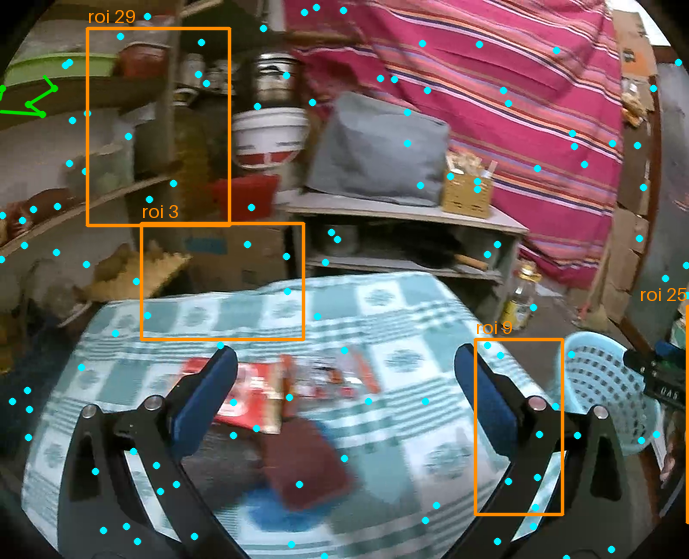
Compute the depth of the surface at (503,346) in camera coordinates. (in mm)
1018 mm or so.
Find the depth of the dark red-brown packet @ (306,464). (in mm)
It's roughly 173 mm from the lens.
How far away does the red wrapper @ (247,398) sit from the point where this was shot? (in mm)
Close to 218 mm.
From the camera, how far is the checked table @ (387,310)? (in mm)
436 mm or so.
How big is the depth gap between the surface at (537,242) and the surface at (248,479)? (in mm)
929 mm more distance.
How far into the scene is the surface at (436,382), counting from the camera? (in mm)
The surface at (436,382) sits about 295 mm away.
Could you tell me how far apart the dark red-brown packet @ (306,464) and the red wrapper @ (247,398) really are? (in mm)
It's about 83 mm.
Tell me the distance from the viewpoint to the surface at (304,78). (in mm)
Looks like 854 mm.
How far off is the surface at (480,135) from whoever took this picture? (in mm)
The surface at (480,135) sits about 897 mm away.
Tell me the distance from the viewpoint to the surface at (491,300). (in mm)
That's 907 mm.
